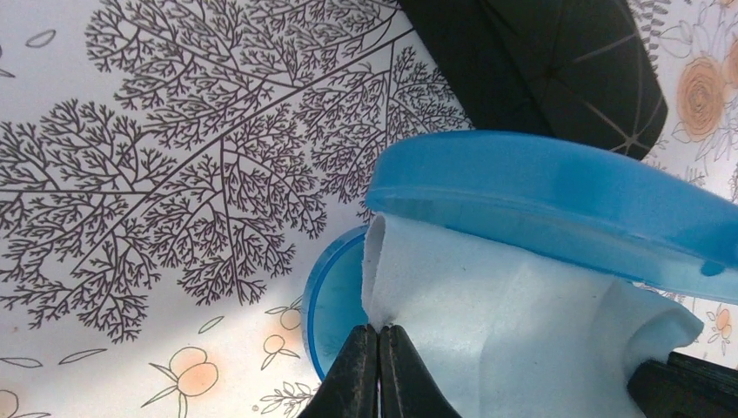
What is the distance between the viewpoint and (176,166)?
0.327 ft

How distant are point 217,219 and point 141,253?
0.021 metres

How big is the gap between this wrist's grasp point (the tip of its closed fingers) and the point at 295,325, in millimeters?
33

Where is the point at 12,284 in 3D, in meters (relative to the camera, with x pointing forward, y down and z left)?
(0.088, 0.018, 0.085)

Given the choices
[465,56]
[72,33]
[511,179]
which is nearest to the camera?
[511,179]

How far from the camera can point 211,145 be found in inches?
4.03

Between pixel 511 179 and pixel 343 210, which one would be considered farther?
pixel 343 210

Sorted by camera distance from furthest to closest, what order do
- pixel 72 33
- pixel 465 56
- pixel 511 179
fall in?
pixel 465 56 → pixel 72 33 → pixel 511 179

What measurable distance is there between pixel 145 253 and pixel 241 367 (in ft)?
0.141

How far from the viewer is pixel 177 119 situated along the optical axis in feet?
0.323

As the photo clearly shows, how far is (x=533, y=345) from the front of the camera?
132 mm

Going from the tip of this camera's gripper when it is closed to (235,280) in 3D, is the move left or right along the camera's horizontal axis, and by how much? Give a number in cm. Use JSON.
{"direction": "left", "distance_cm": 4.1}

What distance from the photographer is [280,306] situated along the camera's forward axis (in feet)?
0.375

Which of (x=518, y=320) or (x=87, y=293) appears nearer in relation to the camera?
(x=87, y=293)

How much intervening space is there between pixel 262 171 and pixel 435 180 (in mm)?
61

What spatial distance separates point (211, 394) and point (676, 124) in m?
0.231

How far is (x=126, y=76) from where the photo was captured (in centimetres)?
9.3

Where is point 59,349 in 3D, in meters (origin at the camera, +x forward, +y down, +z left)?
(0.093, 0.035, 0.078)

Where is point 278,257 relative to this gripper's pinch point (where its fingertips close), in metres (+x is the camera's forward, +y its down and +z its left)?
(0.018, -0.020, 0.029)

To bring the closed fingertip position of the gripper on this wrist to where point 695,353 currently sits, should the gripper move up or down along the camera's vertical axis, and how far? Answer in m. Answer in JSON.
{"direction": "down", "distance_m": 0.048}

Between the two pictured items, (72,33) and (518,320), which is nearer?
(72,33)

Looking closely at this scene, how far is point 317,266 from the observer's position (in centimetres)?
11.7

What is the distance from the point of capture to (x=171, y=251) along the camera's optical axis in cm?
10.1

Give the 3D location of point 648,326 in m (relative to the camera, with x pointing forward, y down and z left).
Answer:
(0.140, 0.044, -0.104)

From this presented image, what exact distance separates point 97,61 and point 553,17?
0.116 meters

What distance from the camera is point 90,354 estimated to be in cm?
9.6
